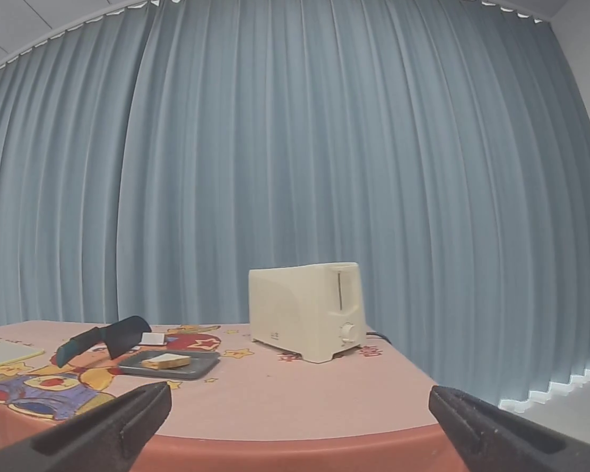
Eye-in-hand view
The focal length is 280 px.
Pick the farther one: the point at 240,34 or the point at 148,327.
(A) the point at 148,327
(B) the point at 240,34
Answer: B
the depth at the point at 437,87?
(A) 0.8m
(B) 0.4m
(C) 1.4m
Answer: C
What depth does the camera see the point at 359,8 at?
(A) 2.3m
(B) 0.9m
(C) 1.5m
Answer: C
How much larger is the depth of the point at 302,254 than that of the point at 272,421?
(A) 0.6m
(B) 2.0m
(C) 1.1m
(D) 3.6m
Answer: C
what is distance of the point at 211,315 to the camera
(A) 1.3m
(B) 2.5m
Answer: A
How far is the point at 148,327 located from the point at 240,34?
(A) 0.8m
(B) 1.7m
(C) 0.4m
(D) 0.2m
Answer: B
